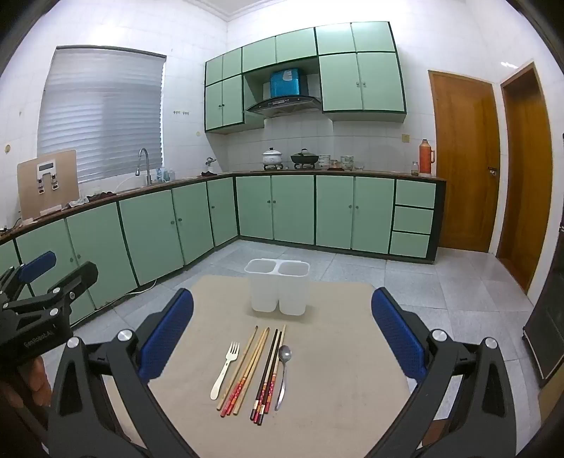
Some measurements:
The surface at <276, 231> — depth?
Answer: about 2.33 m
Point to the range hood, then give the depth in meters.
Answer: <283, 104>, 1.94 m
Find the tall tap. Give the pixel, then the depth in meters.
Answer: <148, 178>, 1.78 m
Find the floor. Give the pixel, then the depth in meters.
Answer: <416, 292>, 1.32 m
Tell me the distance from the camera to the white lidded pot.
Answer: about 2.30 m
